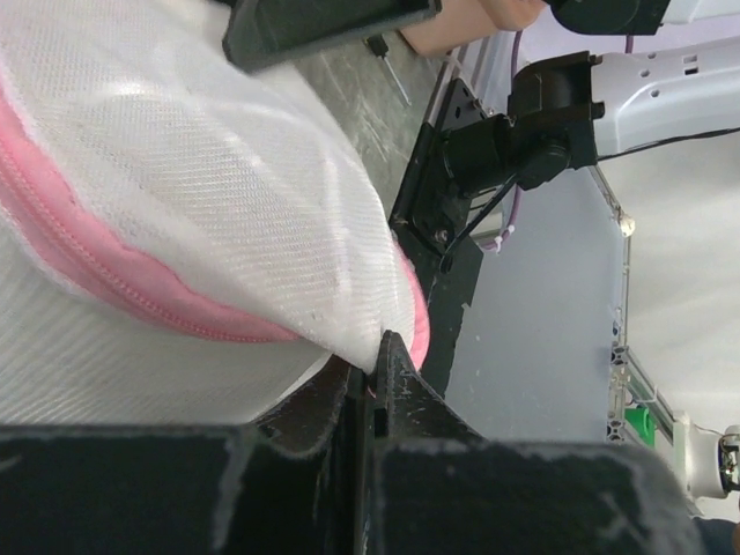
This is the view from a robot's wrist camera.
1. the camera and the surface at (576, 250) more than 110 cm apart? Answer in JSON.
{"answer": false}
2. the camera and the surface at (467, 184) more than 29 cm apart? Answer in JSON.
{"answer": true}
3. the camera and the surface at (628, 433) more than 160 cm apart? Answer in JSON.
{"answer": false}
4. the camera and the surface at (103, 113) more than 6.6 cm apart? Answer in JSON.
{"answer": true}
